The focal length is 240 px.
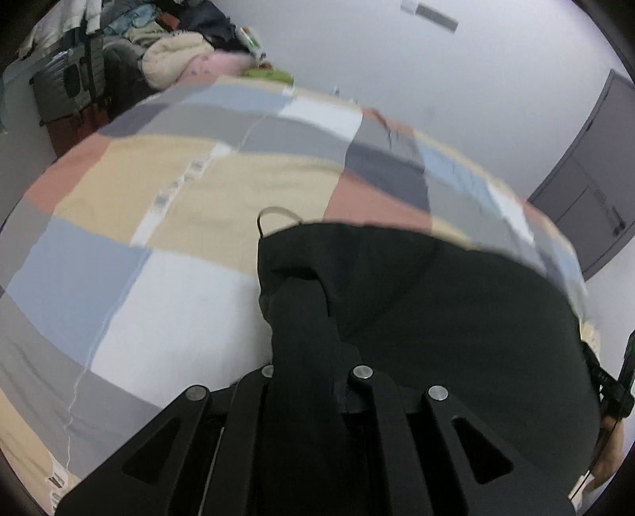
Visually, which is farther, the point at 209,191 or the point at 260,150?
the point at 260,150

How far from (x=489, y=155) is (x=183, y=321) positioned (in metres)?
1.969

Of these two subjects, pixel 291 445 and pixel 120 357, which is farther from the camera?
pixel 120 357

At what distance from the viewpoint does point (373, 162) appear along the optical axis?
0.447 m

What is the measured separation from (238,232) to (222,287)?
0.074 m

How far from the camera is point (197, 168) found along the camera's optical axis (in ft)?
1.048

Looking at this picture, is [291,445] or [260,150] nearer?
[291,445]

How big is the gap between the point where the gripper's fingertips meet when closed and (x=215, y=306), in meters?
0.143

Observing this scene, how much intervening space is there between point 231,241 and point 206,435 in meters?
0.242

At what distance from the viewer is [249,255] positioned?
0.273 metres

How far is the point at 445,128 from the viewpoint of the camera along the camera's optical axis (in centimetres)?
129.2

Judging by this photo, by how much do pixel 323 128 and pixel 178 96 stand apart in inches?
15.95

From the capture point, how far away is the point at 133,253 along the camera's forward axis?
0.232m

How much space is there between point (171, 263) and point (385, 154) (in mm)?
461

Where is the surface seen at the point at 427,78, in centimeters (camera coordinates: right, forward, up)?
(69.2, 106.6, 112.9)

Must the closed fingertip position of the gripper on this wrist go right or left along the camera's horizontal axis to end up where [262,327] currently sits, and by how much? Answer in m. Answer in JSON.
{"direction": "left", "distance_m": 0.052}

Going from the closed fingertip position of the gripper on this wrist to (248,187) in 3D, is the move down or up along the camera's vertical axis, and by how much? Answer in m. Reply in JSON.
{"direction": "up", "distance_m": 0.139}

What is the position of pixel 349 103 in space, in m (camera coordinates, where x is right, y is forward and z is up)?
(0.101, 0.597, 0.459)

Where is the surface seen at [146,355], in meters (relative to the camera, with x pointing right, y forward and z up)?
(-0.162, 0.181, -0.090)

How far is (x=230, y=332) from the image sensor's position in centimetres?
22.2

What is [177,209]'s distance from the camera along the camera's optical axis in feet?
0.907

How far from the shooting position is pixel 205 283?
241 millimetres

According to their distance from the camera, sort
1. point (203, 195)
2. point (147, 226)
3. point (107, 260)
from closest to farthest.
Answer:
point (107, 260) < point (147, 226) < point (203, 195)

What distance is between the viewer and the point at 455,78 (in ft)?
3.256

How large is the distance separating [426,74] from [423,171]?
1174mm

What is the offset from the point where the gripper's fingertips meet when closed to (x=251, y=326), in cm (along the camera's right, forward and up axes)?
(-6.3, 10.0, -3.0)

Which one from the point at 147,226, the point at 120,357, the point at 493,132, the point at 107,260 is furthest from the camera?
the point at 493,132
